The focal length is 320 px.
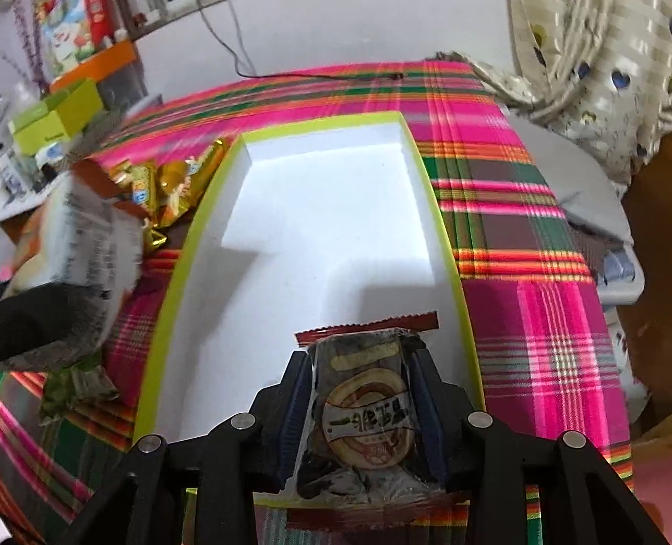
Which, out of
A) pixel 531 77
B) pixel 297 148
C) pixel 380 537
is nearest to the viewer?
pixel 380 537

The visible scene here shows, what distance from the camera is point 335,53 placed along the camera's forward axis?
2.141ft

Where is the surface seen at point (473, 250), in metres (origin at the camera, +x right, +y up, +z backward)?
(0.087, 0.014, -0.191)

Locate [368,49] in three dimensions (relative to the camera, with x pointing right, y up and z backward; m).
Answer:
(0.068, 0.534, -0.630)

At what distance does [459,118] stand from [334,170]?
0.171 metres

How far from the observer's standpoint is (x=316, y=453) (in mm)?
90

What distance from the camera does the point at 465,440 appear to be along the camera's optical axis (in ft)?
0.230

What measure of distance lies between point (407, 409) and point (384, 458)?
18mm

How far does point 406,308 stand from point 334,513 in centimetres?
11.6

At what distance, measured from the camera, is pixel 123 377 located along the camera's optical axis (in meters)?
0.174

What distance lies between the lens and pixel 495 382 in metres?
0.137

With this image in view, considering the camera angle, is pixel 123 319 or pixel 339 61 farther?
pixel 339 61

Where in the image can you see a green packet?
[73, 385]

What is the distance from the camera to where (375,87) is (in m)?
0.401

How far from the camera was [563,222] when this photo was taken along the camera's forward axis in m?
0.193

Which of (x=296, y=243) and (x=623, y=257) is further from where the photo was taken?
(x=623, y=257)

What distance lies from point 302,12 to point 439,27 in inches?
12.77

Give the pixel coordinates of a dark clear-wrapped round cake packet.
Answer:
(366, 417)

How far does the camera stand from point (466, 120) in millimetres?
306
